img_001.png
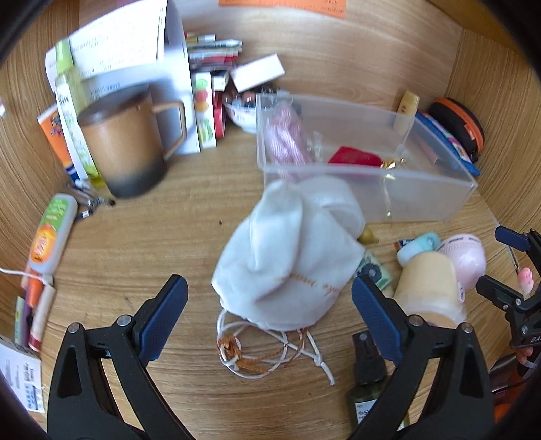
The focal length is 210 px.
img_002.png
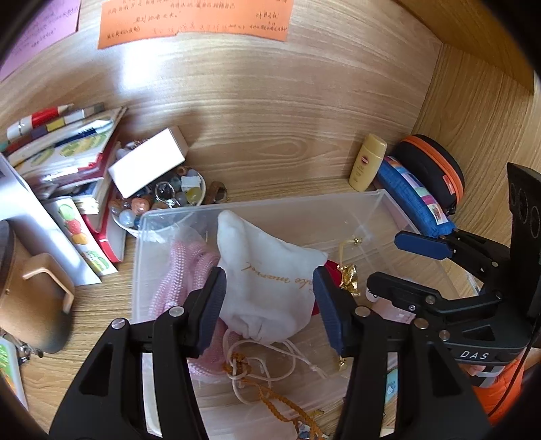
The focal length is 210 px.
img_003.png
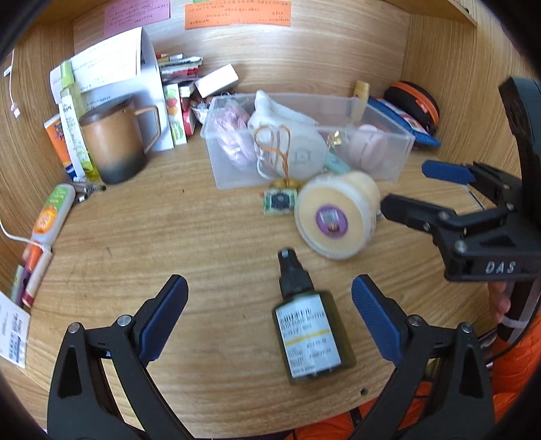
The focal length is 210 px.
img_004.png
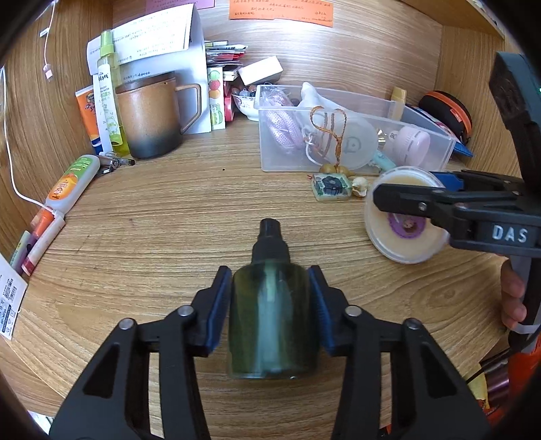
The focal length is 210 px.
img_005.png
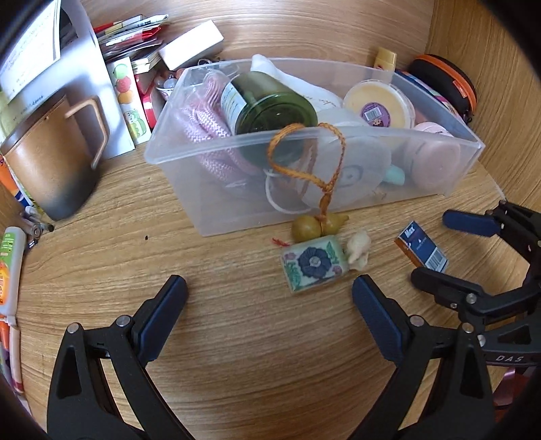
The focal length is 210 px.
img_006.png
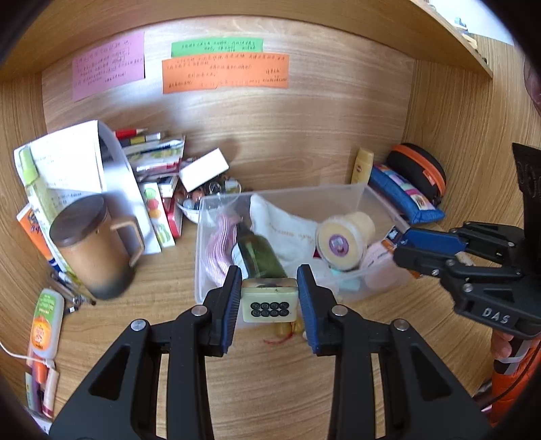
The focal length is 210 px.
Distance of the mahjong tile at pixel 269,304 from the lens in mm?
112
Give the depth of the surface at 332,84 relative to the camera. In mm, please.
319
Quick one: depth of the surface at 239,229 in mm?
236
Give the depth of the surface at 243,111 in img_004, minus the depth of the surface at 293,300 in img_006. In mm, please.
221
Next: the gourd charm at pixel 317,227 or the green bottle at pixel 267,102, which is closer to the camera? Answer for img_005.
green bottle
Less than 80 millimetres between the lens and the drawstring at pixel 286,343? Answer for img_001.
No.
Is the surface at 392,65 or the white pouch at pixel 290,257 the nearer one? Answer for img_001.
white pouch at pixel 290,257
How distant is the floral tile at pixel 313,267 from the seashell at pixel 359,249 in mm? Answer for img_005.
31
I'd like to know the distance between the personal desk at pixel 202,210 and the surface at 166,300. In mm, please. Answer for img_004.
87
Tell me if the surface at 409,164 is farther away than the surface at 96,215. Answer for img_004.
Yes.
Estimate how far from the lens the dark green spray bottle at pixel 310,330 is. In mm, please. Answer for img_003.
97
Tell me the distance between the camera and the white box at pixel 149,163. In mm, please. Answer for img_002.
155
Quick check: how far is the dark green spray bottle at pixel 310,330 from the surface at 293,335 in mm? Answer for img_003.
9
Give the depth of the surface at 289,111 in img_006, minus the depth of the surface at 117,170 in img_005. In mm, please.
160
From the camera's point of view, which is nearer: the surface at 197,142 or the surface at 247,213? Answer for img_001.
surface at 247,213
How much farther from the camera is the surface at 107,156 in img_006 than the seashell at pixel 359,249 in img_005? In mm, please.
53
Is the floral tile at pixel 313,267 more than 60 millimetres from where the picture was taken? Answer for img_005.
Yes.
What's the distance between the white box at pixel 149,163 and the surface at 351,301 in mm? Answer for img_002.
181
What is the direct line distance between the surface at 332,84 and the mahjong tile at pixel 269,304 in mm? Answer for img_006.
384
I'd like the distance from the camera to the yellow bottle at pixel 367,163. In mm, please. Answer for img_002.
308
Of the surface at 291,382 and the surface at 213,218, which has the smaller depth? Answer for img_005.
surface at 291,382
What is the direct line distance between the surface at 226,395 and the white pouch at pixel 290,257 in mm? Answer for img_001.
110
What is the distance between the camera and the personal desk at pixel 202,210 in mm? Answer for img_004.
176
